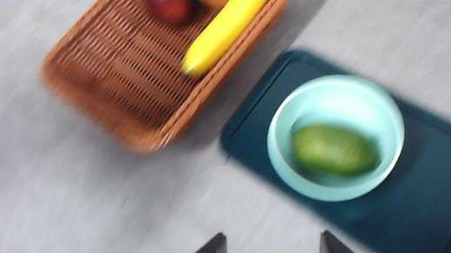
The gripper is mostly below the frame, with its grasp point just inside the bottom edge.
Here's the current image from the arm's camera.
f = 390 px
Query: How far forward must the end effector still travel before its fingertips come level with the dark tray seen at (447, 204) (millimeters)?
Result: 227 millimeters
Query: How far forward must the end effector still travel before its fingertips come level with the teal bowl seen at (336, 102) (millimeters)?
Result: 275 millimeters
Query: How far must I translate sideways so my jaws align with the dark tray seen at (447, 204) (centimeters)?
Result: Right by 16.7 centimeters
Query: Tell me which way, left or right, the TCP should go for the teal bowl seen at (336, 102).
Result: Right
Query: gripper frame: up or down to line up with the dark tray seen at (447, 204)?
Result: Down
